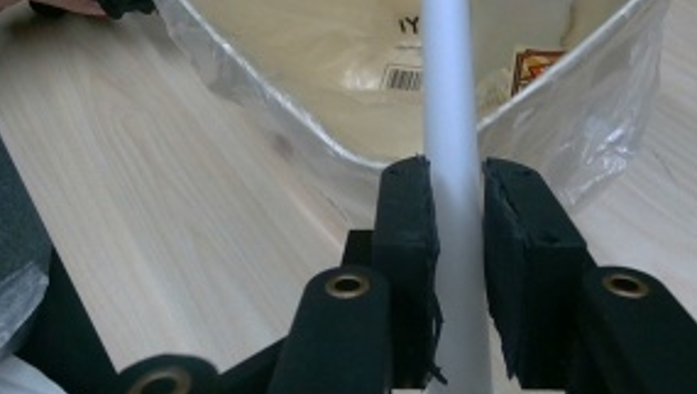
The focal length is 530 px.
<question>Let me check the distance from the long white stick near (446, 57) to the cream square bin near (260, 104). Measure in centimetres.</question>
<answer>7.0</answer>
<question>Looking at this photo, what's the depth of the long white stick near (446, 57) in centimetres?</question>
<answer>12.5</answer>
<question>Check whether the distance from the camera to the cream square bin near (260, 104) exceeds 9 cm. Yes or no?</question>
<answer>yes</answer>
<question>Does the surface at (372, 116) fall at a range of less than 21 cm from the camera? Yes or no?</question>
<answer>no</answer>
<question>Find the distance between the surface at (688, 289) and the camera. Measure in centimetres.</question>
<answer>25.1</answer>
<question>Which of these is closer to the viewer: the surface at (15, 378) or the surface at (448, 282)?</question>
<answer>surface at (448, 282)</answer>
<question>Distance from camera: which is greater, the surface at (580, 67) or the surface at (45, 77)?</question>
<answer>surface at (45, 77)</answer>
<question>How far is the surface at (11, 77) from where the picture was taken in centimetres?</question>
<answer>40.5</answer>
